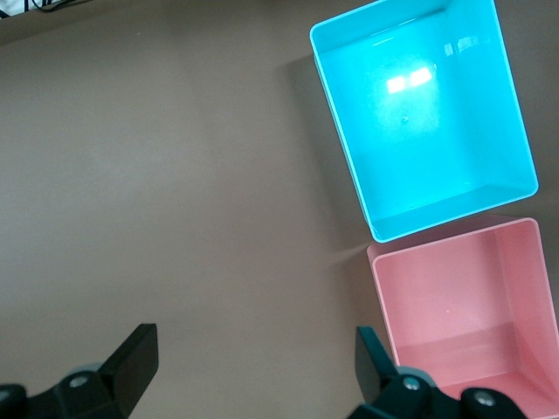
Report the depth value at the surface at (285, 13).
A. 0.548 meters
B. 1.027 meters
A
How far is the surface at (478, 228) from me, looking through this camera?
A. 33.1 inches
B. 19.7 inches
B
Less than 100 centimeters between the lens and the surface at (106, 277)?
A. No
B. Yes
B
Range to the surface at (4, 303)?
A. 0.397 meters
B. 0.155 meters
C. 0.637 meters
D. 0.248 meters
C
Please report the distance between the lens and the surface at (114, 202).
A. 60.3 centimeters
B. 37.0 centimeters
A
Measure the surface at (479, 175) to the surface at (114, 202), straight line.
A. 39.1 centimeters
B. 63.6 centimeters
B
